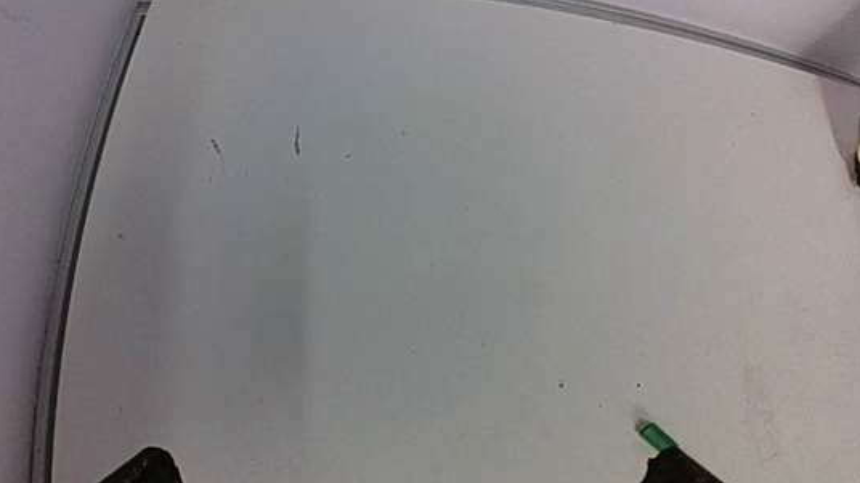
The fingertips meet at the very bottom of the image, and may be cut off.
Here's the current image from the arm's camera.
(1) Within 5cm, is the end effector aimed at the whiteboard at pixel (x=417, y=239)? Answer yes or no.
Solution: no
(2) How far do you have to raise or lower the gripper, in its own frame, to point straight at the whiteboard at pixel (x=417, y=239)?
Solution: down by 10.4cm
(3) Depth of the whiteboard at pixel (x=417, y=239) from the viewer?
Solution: around 39.3cm
